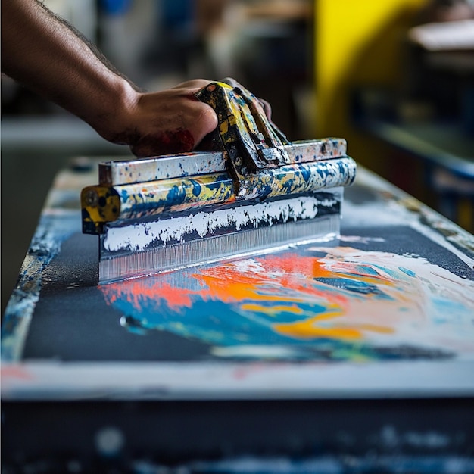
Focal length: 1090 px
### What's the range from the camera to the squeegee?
1.075 m

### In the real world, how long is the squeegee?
0.281 m

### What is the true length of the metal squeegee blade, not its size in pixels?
0.244 m

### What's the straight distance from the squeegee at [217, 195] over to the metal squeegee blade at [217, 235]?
0.048 m

